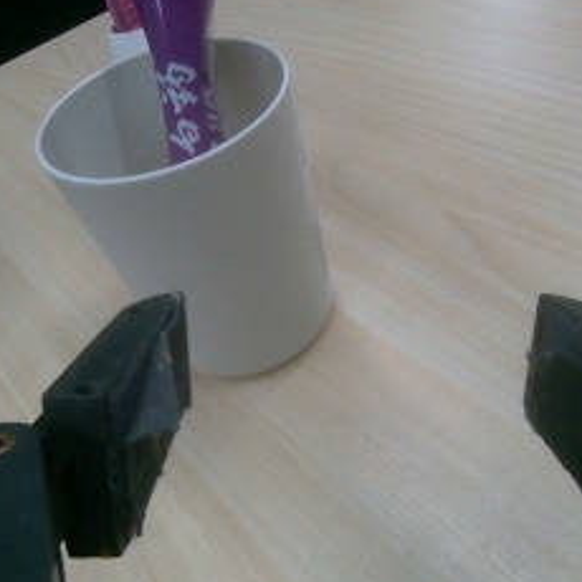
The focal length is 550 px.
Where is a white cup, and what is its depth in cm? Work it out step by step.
Location: (203, 223)
Edges: (93, 234), (312, 192)
Size in pixels = √((312 - 93)² + (234 - 192)²) = 223 px
True size ≈ 6.6 cm
Distance = focal length · true size / size in pixels = 550 · 6.6 / 223 = 16.3 cm
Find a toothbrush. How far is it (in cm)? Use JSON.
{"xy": [168, 16], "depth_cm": 14.7}
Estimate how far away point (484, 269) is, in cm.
21.8
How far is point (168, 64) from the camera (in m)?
0.151
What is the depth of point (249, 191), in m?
0.149
